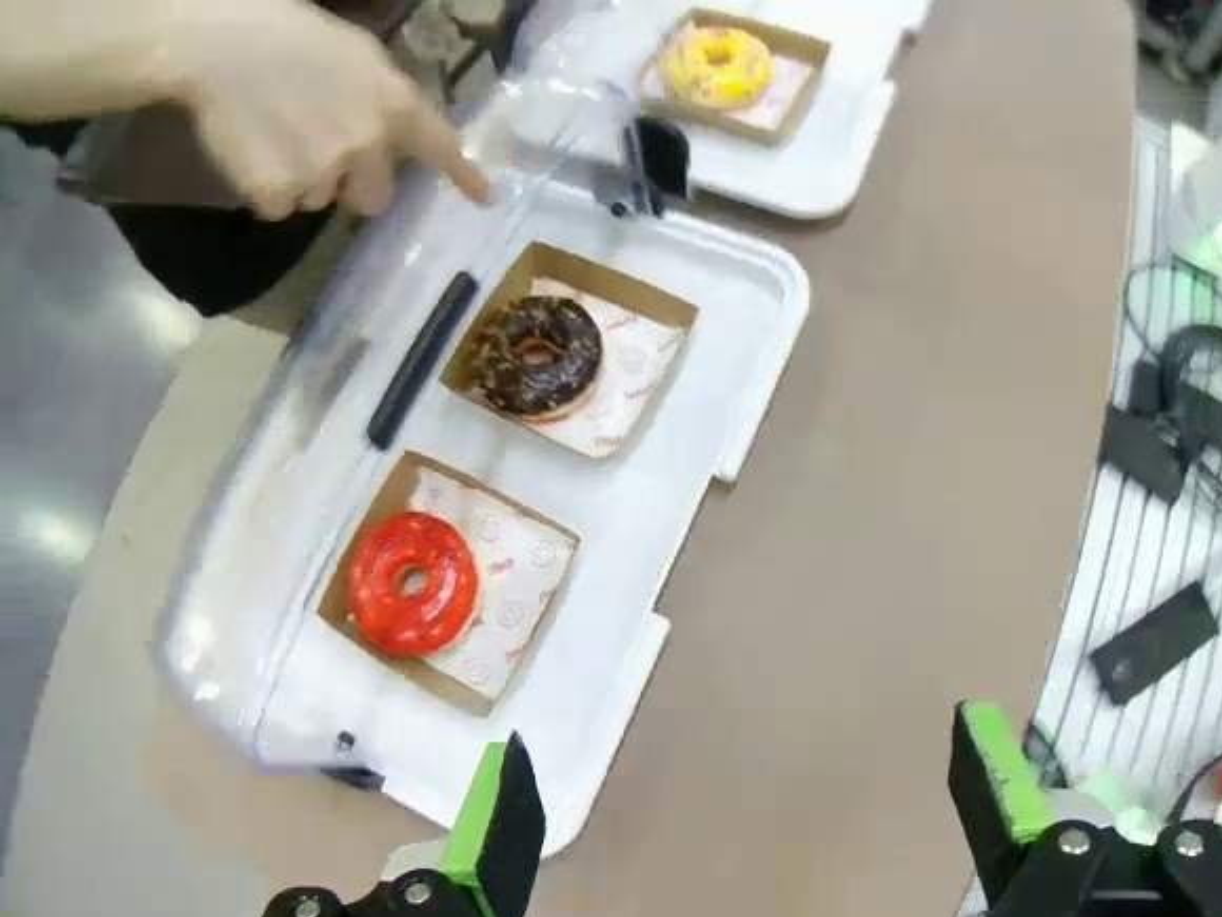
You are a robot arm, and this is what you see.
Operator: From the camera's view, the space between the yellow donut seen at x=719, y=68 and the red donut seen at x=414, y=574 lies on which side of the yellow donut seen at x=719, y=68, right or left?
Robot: Left.
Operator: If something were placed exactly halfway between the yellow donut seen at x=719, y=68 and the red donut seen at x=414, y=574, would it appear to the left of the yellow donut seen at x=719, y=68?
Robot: Yes.
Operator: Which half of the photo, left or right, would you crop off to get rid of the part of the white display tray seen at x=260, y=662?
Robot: Left.
